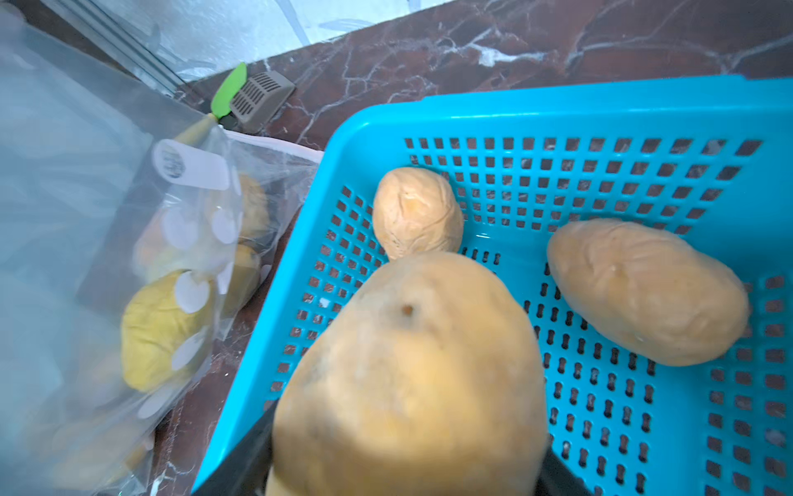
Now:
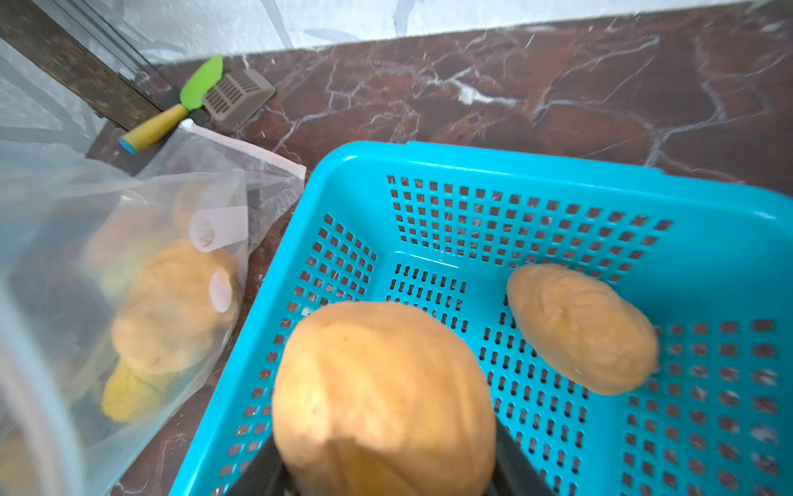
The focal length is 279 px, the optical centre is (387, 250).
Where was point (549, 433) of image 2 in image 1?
[607, 415]
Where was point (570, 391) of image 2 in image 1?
[631, 367]
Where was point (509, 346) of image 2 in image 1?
[554, 319]
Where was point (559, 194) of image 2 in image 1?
[605, 128]
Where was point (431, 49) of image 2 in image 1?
[446, 17]
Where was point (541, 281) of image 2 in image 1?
[588, 237]
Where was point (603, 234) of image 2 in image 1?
[664, 172]
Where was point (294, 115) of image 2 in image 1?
[313, 107]
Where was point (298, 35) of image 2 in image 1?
[314, 31]
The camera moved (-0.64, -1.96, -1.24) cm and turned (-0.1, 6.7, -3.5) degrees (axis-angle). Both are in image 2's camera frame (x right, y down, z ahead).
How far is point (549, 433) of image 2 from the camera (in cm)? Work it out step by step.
Match in image 1: (607, 415)
Lens distortion: small, but non-square pixels can throw off triangulation
Depth ≈ 20.0 cm
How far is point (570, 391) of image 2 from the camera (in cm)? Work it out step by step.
Match in image 1: (631, 367)
Lens distortion: small, but non-square pixels can throw off triangulation
Depth ≈ 20.5 cm
